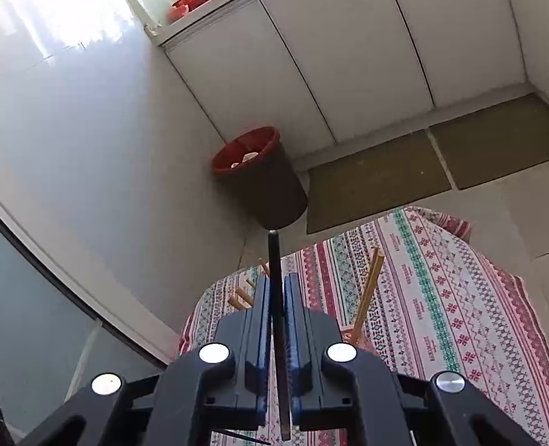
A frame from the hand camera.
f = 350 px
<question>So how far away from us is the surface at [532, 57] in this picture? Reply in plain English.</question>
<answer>The surface at [532, 57] sits about 0.831 m away.</answer>
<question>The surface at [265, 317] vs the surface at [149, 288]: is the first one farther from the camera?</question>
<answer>No</answer>
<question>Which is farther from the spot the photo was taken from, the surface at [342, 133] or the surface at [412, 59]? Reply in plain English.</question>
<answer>I'd go with the surface at [342, 133].</answer>
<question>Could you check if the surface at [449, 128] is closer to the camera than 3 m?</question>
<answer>Yes</answer>
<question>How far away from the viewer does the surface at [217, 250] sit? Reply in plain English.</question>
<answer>I'd estimate 1.126 m.</answer>
